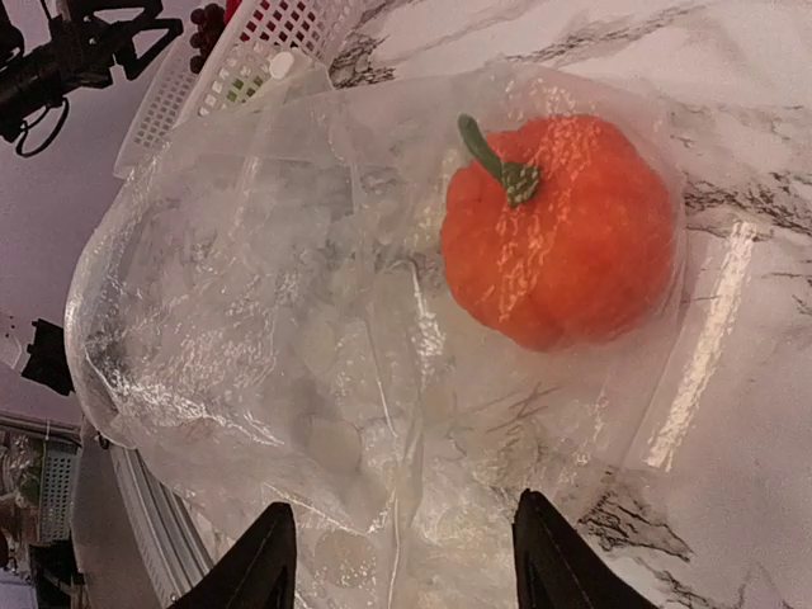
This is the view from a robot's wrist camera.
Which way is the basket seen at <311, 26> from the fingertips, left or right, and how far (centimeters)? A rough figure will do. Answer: 6 centimeters to the left
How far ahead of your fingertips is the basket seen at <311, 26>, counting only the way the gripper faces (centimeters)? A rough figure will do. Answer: approx. 29 centimeters
